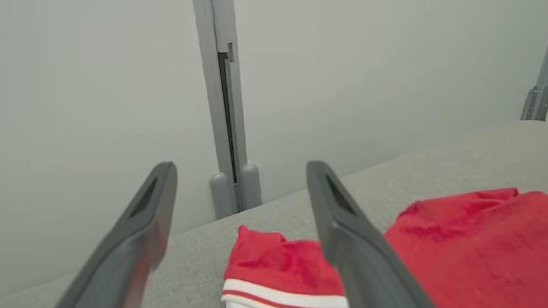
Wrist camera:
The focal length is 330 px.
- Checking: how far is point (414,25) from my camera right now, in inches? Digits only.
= 29.7
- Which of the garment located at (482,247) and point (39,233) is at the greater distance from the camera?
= point (39,233)
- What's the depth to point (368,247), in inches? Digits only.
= 2.9
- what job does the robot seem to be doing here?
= Probably handling or folding a red garment
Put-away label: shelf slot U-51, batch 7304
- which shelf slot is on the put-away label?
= U-51
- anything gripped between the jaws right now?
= Nothing, the jaws look open
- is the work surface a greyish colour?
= Yes, the surface is light grey.
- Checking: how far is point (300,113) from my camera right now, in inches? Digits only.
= 28.3
